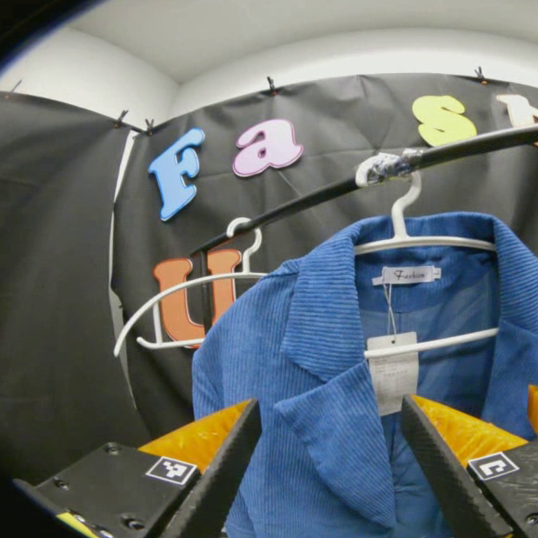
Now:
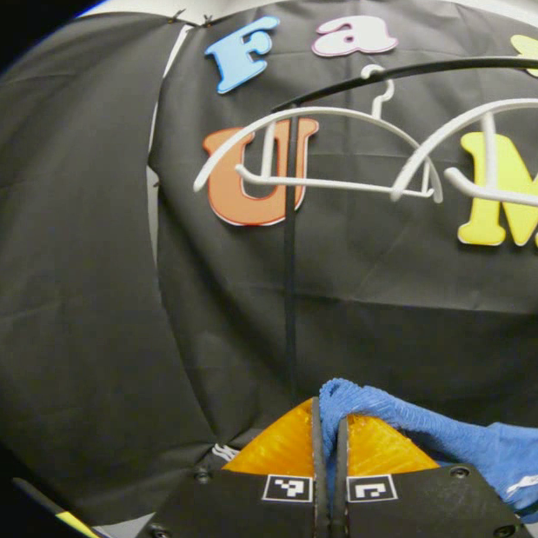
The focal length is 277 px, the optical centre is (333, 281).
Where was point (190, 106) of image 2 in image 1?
[140, 233]
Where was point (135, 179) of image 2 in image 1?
[100, 302]
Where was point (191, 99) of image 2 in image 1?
[140, 225]
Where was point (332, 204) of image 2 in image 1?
hidden
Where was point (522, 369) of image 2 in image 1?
hidden
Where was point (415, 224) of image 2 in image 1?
hidden
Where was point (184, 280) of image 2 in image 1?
[152, 389]
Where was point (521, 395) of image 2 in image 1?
hidden
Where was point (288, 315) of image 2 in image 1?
hidden
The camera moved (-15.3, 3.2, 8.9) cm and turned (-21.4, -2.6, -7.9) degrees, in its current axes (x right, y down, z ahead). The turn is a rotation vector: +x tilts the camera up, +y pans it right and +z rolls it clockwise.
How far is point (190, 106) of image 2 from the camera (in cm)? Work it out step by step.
Match in image 1: (140, 233)
Lens distortion: too large to triangulate
Depth by eye ≈ 52.1 cm
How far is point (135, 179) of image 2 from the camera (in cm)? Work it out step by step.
Match in image 1: (100, 302)
Lens distortion: too large to triangulate
Depth by eye ≈ 52.1 cm
